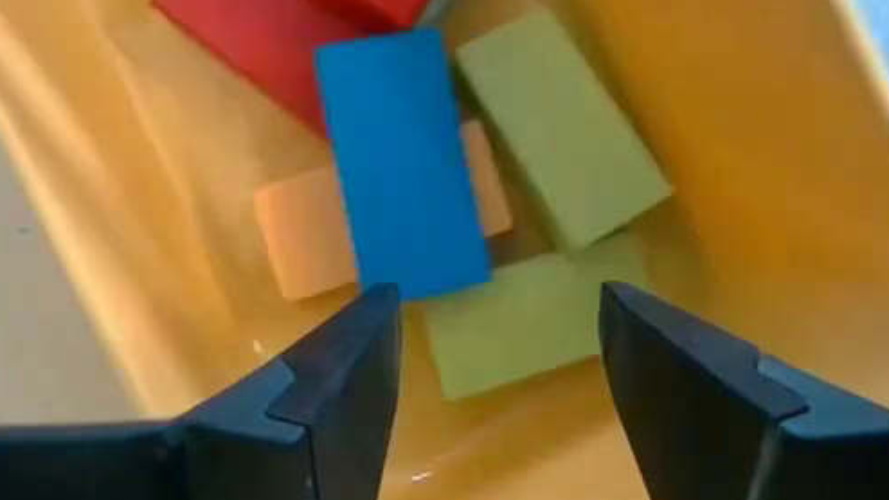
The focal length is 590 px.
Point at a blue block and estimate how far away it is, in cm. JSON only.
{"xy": [382, 74], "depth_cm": 14.2}
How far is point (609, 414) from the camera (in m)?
0.156
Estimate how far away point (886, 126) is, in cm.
10.2
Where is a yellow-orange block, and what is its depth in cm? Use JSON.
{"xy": [299, 204], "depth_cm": 14.5}
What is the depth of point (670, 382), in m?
0.078
